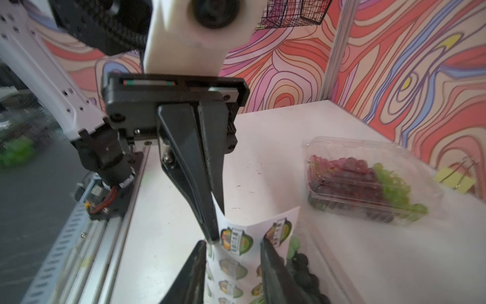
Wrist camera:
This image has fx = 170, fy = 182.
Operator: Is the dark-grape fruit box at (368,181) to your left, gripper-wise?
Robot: no
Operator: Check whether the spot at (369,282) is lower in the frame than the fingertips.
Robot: Yes.
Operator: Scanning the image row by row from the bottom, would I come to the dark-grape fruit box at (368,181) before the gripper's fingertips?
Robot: No.
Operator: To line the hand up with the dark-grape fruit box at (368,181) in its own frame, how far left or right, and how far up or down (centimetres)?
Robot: It's 25.1 centimetres to the right and 10.1 centimetres down in the gripper's frame.
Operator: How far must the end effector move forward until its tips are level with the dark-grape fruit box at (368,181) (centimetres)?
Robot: Something like 20.4 centimetres.
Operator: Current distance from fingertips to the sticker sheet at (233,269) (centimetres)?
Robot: Roughly 1.9 centimetres.
